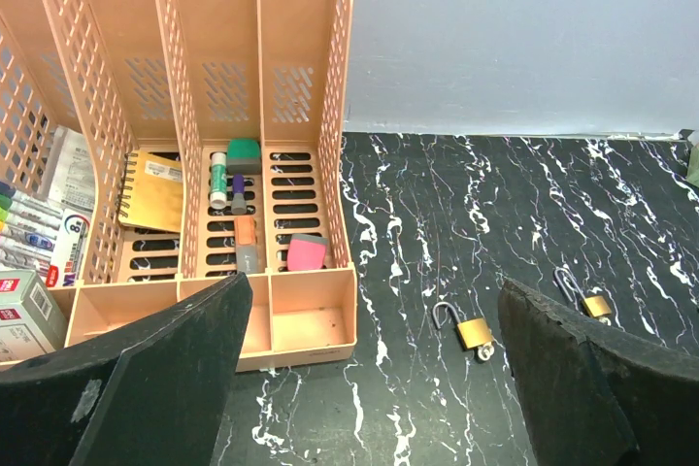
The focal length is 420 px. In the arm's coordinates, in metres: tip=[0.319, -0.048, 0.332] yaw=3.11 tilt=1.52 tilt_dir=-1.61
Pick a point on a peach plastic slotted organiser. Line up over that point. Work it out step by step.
Peach plastic slotted organiser: pixel (172, 77)
Going straight down, the gripper lands at: (307, 450)
Error right in the picture ~ -0.167 m
Error up in the picture ~ 0.277 m
Picture right, in the arm's axes = (cos(yaw), sin(yaw)) = (cos(3.11), sin(3.11)) = (-1.000, 0.032)
Picture up, in the arm's axes = (-sin(yaw), cos(yaw)) = (-0.032, -1.000)
Move = error right * picture right + error up * picture up = -0.167 * (-1.000, 0.032) + 0.277 * (-0.032, -1.000) = (0.158, -0.282) m
Target = tip + move = (0.319, -0.048) + (0.158, -0.282) = (0.477, -0.330) m
Length of the move = sqrt(0.158**2 + (-0.282)**2) = 0.323 m
Lined up before moving (within 0.02 m)? 0.323 >= 0.02, so no
